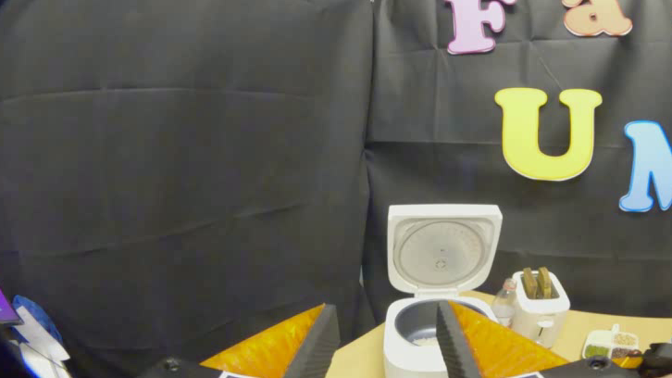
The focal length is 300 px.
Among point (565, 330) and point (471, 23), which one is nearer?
point (565, 330)

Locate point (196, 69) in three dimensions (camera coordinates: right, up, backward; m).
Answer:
(-0.416, 0.372, -0.716)

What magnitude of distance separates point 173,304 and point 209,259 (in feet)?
0.66

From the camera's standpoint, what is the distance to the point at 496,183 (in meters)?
0.89

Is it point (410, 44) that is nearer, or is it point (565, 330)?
point (565, 330)

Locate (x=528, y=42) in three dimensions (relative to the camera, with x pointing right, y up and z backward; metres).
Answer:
(0.655, 0.591, -0.751)

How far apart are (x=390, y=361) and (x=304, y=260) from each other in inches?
24.81

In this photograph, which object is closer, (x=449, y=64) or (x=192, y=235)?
(x=192, y=235)

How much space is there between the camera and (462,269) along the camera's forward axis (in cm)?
66.1

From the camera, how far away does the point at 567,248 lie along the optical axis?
0.73m

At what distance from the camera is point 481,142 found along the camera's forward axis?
3.017 feet

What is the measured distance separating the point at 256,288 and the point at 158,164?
0.53m

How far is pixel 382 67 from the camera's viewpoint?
3.942ft

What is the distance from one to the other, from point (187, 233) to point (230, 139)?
0.33m

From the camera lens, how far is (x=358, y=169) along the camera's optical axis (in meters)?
1.21

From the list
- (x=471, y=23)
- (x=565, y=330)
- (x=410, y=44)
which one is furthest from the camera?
(x=410, y=44)

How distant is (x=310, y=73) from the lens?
1.02 meters

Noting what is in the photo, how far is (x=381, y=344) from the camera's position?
690 mm

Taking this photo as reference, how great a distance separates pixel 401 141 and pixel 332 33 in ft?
1.95

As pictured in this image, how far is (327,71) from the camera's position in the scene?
3.520ft

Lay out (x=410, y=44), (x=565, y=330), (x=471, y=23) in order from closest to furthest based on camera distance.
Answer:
(x=565, y=330) < (x=471, y=23) < (x=410, y=44)

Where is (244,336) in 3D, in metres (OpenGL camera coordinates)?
(-0.337, -0.571, -0.868)

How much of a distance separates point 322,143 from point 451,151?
0.47 metres
